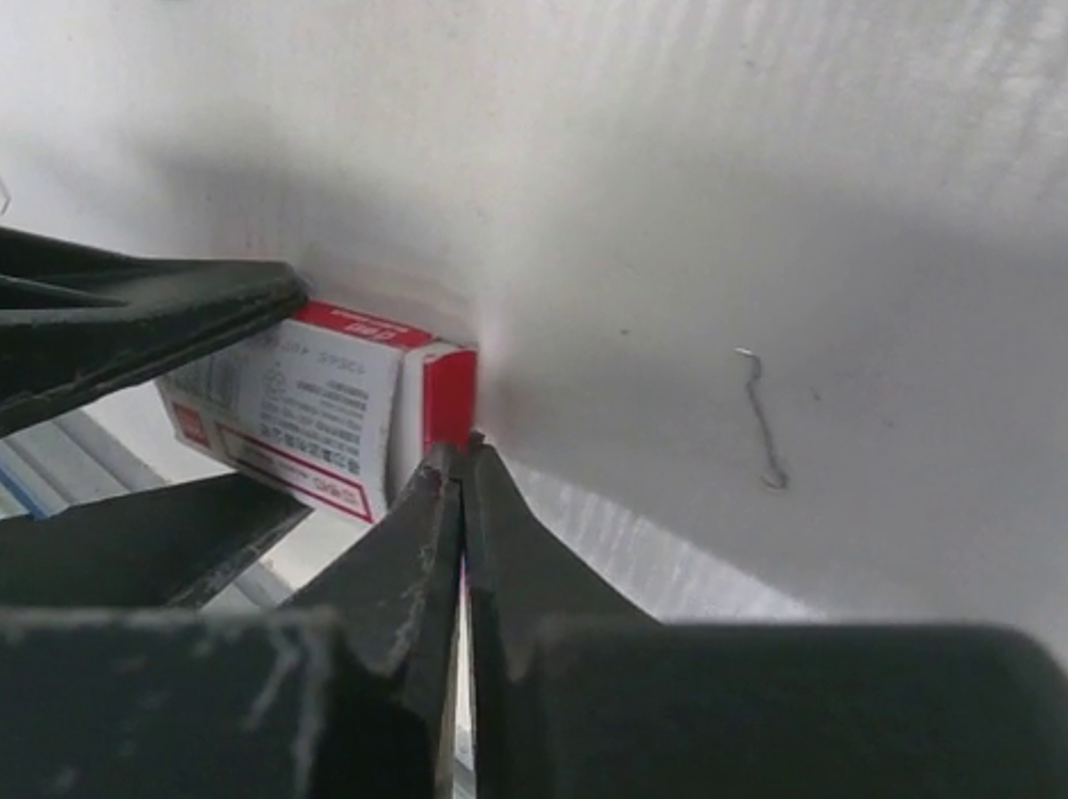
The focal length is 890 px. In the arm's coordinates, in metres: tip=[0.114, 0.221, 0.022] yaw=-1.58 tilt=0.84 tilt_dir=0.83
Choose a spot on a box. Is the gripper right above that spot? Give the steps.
Box: at (324, 406)
Spot straight below the gripper: (493, 445)
Offset right in the image: about -0.027 m
Offset up in the image: about 0.005 m
Image right, in the arm's axes = (cos(yaw), sin(yaw)) = (cos(-1.58), sin(-1.58)) = (-0.009, -1.000)
Image up, in the arm's axes = (-sin(yaw), cos(yaw)) = (1.000, -0.009)
Move = offset right * image right + offset up * image up = -0.027 * (-0.009, -1.000) + 0.005 * (1.000, -0.009) = (0.005, 0.027) m
New position = tip + move = (0.114, 0.221) + (0.005, 0.027) = (0.119, 0.248) m
Length of the move = sqrt(0.005^2 + 0.027^2) = 0.027 m
Lined up (within 0.02 m)? 0.027 >= 0.02, so no
